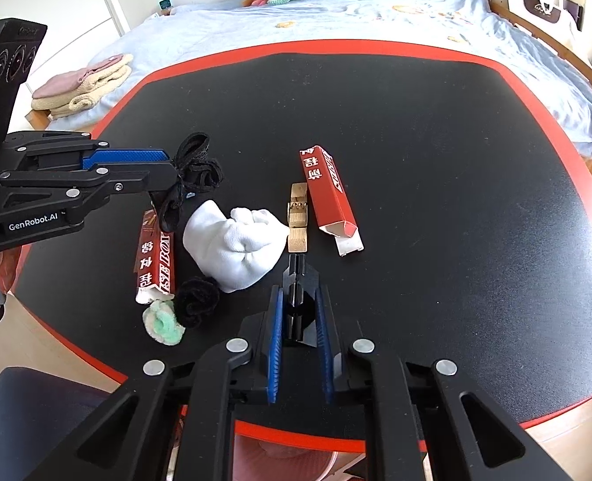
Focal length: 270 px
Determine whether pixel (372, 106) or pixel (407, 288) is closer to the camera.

Pixel (407, 288).

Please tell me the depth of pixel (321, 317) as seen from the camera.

97mm.

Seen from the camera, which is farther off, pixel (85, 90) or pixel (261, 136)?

Pixel (85, 90).

